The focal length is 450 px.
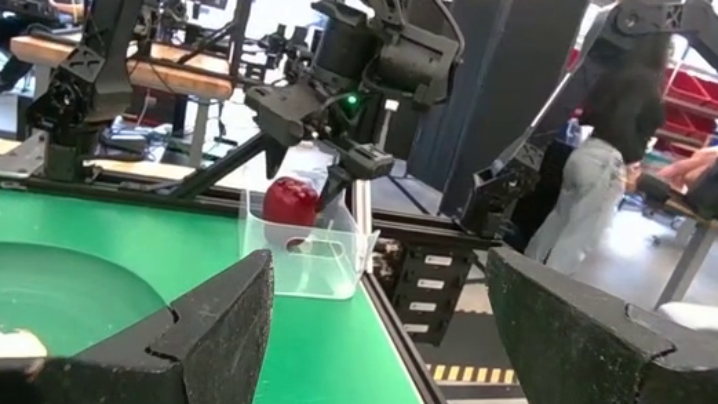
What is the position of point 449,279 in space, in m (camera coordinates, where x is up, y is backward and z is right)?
(-0.123, -0.724, 0.145)

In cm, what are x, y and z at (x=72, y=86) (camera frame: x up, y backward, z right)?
(13.0, -48.3, -32.3)

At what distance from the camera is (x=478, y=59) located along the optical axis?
10.416 feet

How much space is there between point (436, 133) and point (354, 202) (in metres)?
3.144

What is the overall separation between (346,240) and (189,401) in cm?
38.6

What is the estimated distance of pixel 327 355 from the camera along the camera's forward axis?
1.275ft

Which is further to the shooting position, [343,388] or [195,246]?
[195,246]

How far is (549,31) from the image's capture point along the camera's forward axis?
262.4 centimetres

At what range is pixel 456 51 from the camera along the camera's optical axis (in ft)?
1.446

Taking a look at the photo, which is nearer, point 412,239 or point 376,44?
point 376,44

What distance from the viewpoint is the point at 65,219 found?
47.7 centimetres

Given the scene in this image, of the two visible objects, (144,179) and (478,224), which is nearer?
(144,179)

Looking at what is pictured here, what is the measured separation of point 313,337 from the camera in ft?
1.332

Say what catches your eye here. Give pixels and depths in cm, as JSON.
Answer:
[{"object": "tub", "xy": [310, 259], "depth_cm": 44.6}, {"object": "fruit", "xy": [292, 199], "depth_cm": 51.0}]

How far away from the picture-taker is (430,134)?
12.073 ft

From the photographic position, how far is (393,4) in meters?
0.421

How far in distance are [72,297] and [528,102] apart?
2815 mm

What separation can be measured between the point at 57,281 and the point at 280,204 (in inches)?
9.06
